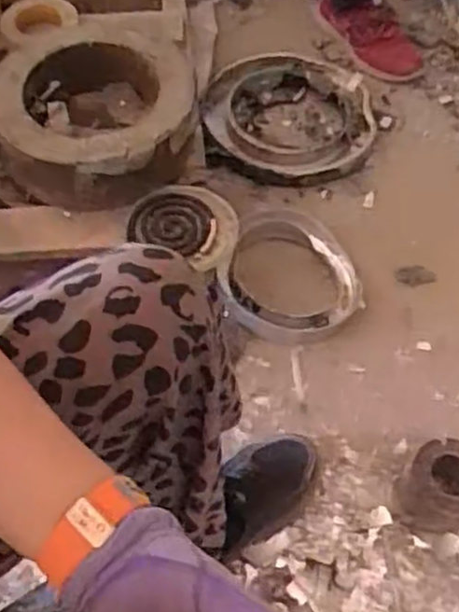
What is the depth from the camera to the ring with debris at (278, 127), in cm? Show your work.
Edges: (201, 123), (377, 124)
Real size across the view ≈ 28.7 cm
Size in the image = √((377 − 201)² + (124 − 123)²) = 176 px
Focal length ≈ 720 px
Distance = focal length × real size / size in the image = 720 × 28.7 / 176 = 117.4 cm
